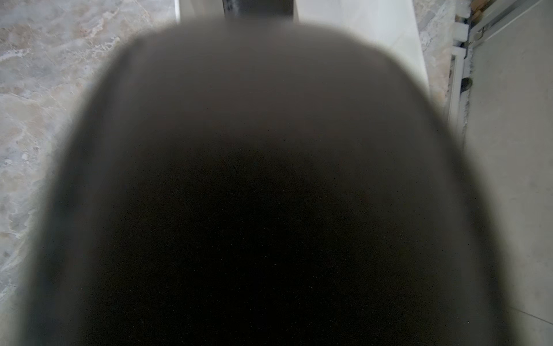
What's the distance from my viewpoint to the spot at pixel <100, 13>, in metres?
0.219 metres.
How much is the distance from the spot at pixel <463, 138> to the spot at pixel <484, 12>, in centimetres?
14.3 centimetres.
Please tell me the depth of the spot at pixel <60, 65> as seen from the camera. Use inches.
8.3 inches.
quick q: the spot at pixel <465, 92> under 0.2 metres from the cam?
No.
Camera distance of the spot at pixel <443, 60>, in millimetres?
241 millimetres.
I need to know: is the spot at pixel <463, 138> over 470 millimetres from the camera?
No.
